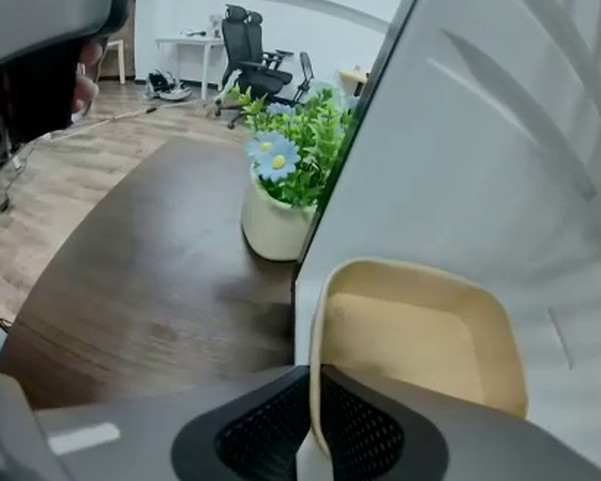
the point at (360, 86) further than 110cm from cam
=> yes
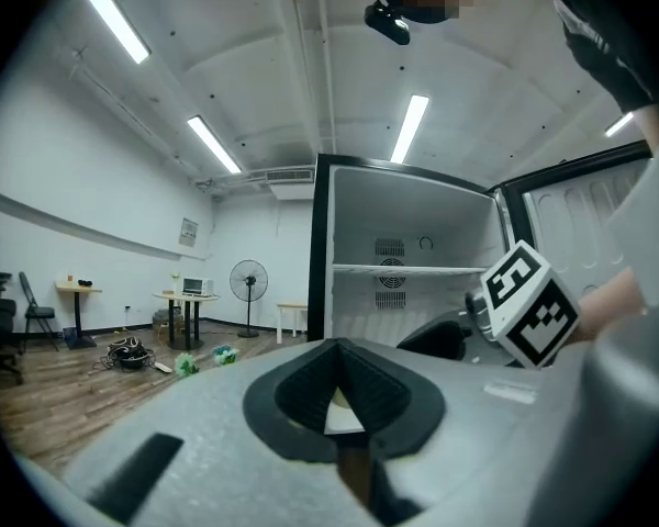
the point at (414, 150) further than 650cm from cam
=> no
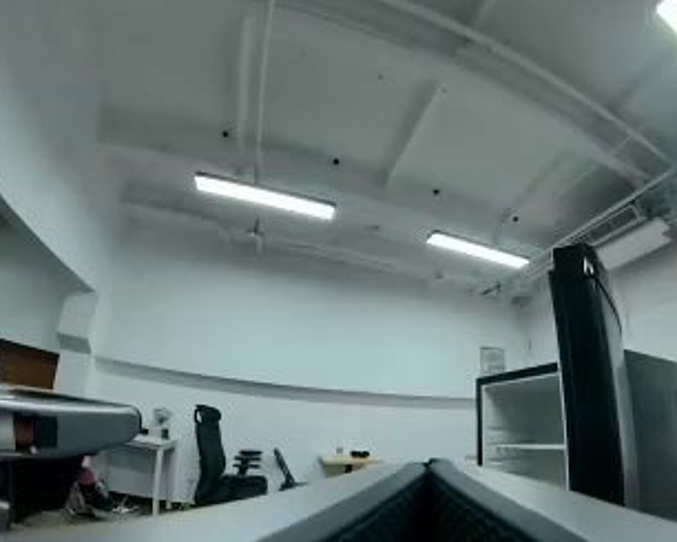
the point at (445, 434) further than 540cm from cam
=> no
